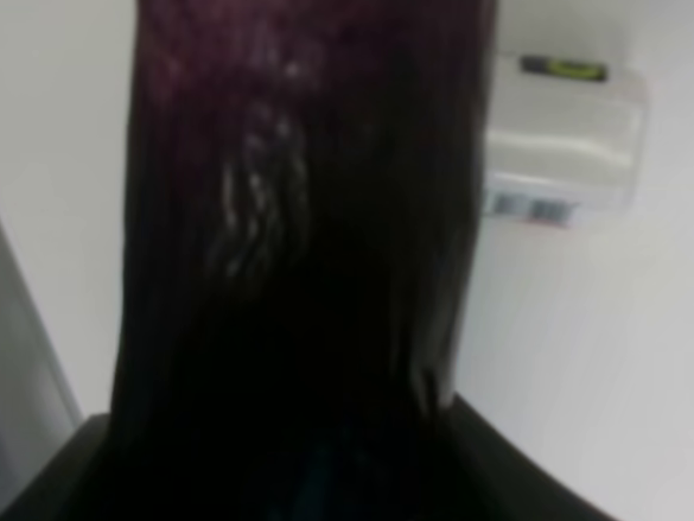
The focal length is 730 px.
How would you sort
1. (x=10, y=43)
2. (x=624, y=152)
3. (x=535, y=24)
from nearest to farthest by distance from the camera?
1. (x=624, y=152)
2. (x=535, y=24)
3. (x=10, y=43)

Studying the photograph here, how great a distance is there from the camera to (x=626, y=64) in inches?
10.80

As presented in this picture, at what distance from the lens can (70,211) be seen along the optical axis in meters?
0.32

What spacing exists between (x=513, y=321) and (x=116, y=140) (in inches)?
7.14

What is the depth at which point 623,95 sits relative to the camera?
0.800ft

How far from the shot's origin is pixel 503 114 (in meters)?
0.25

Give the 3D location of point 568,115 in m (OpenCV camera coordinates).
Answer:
(0.073, -0.048, 0.243)

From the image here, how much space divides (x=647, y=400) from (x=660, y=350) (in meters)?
0.02

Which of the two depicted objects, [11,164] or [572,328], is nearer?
[572,328]

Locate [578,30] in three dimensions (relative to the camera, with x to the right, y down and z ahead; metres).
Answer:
(0.087, -0.086, 0.276)

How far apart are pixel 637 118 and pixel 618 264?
0.06 meters

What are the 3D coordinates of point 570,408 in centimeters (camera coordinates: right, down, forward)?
(8.8, 5.9, 28.8)

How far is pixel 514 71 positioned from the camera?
0.25 metres

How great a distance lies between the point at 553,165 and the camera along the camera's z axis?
0.799 feet

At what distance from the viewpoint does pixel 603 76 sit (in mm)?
246

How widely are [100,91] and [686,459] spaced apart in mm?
279

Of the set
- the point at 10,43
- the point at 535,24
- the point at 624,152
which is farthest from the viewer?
the point at 10,43

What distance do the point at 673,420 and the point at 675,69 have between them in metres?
0.13

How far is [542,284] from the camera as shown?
28.6 centimetres

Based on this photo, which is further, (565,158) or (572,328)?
(572,328)

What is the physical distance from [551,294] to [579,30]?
100 millimetres

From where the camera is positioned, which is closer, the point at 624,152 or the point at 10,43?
the point at 624,152

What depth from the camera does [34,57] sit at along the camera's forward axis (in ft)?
1.03
